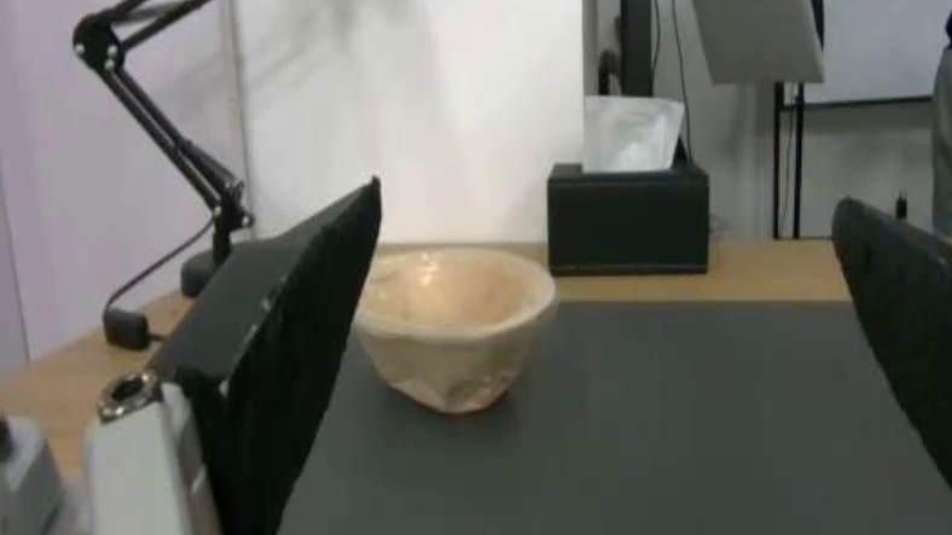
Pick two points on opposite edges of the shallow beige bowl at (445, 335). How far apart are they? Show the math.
Physical size: about 13.0 cm
Opposite edges: (422, 403), (476, 249)
Apparent size = sqrt((476 - 422)^2 + (403 - 249)^2) = 163 px
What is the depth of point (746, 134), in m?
2.871
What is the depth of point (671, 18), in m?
2.812
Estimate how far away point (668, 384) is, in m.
0.478
